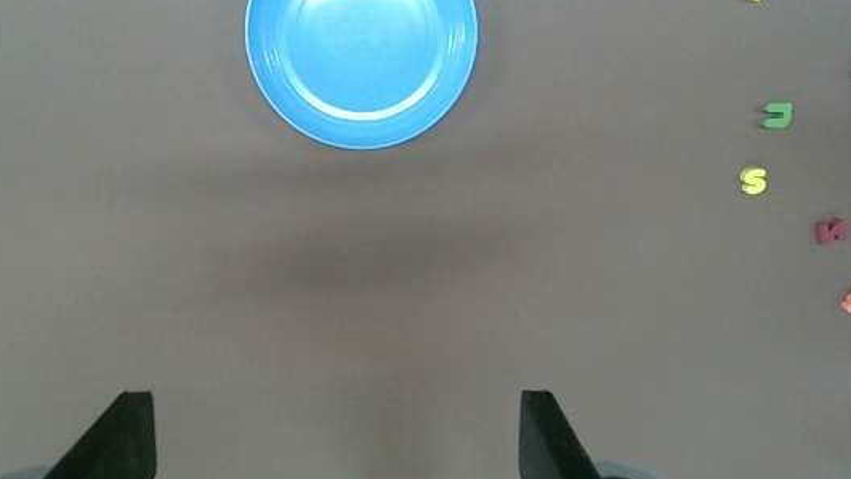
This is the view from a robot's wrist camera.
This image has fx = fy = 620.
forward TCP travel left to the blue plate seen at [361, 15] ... 394 mm
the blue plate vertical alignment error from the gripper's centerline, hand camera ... Up 164 mm
